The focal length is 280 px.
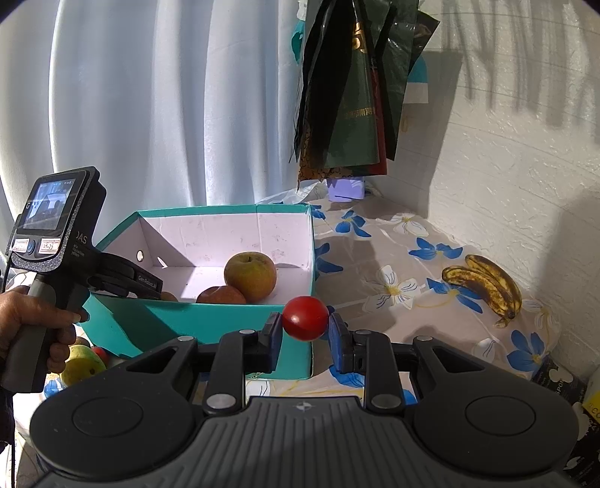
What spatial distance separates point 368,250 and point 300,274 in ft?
0.454

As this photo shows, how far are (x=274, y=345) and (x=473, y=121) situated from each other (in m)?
0.526

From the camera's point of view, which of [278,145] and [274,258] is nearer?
[274,258]

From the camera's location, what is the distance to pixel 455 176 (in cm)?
48.7

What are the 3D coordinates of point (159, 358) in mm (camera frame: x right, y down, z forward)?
(-45, 33, 75)

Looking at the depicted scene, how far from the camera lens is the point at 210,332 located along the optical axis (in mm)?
236

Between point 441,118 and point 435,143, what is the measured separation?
0.055 meters

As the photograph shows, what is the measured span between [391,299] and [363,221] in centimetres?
24.7

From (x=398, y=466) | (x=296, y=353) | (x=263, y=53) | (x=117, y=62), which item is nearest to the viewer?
(x=398, y=466)

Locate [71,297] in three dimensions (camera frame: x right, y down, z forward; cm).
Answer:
(-17.8, 3.4, 15.7)

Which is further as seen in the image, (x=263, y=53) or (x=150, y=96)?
(x=263, y=53)

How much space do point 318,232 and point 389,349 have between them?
0.473 metres

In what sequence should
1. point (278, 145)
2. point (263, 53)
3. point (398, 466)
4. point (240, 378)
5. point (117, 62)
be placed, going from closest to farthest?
point (398, 466) < point (240, 378) < point (117, 62) < point (263, 53) < point (278, 145)

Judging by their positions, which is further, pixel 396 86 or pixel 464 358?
pixel 396 86

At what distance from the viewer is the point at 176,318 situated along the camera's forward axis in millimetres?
228

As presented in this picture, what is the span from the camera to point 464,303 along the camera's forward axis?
0.362 meters

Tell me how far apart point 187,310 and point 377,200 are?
0.558m

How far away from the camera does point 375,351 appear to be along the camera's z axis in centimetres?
8.2

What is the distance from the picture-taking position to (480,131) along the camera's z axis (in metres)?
0.403

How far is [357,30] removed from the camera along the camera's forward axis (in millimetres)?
313

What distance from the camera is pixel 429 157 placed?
1.734 feet

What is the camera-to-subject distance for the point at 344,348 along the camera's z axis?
9.5 centimetres

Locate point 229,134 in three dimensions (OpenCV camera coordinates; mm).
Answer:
(-161, -256, 552)
